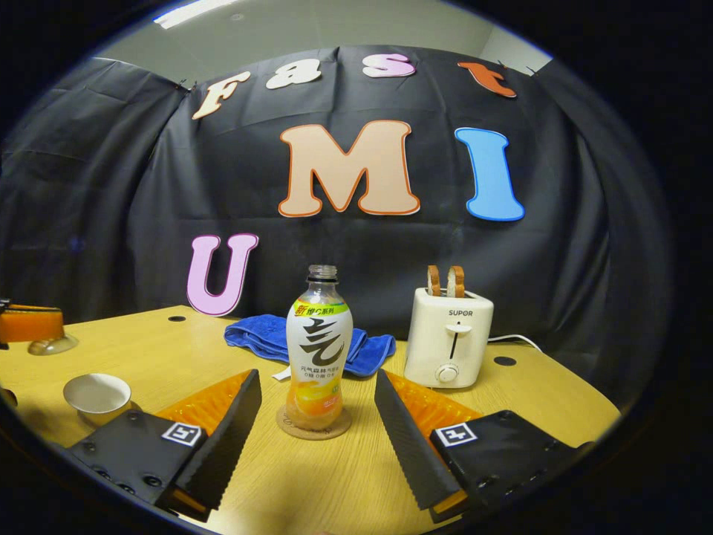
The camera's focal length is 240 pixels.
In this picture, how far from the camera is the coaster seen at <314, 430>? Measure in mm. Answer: Approximately 213 mm
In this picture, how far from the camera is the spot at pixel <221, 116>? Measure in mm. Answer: Approximately 681 mm
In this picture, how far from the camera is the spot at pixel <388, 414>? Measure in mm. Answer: Approximately 110 mm
